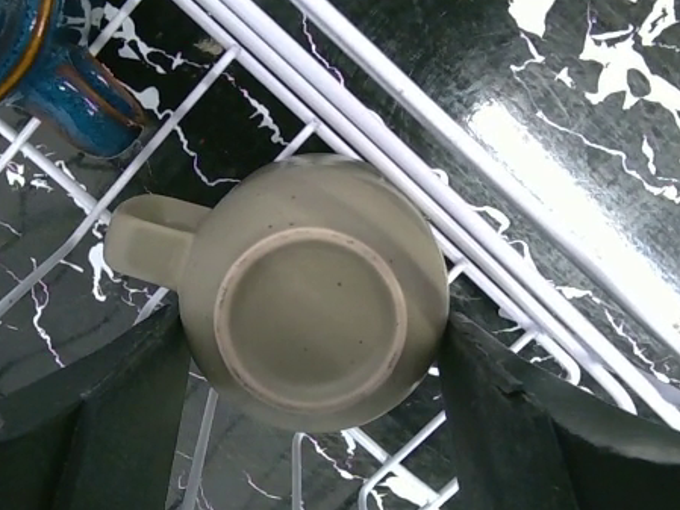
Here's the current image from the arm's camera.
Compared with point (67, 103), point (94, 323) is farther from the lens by 0.075 m.
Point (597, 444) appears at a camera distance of 0.070 m.
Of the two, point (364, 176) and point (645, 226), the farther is point (645, 226).
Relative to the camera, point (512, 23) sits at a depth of 0.181 m.
